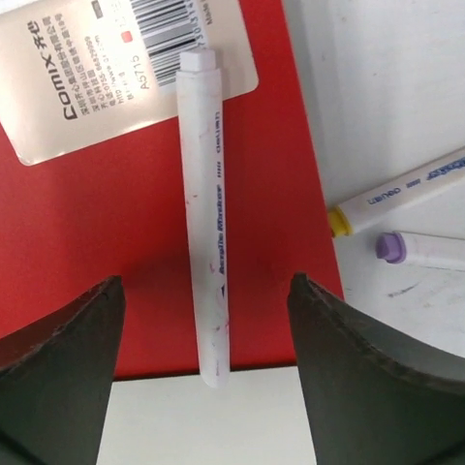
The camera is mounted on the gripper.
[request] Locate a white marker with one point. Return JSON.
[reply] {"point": [204, 194]}
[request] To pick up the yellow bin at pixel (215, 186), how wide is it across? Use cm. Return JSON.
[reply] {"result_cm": null}
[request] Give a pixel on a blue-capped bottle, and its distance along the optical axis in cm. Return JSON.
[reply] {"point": null, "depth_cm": null}
